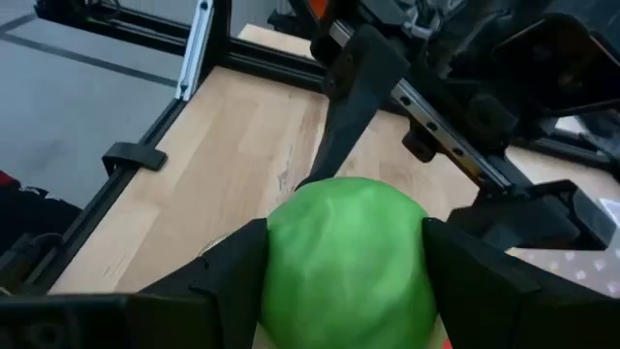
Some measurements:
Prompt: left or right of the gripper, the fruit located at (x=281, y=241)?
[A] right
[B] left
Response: B

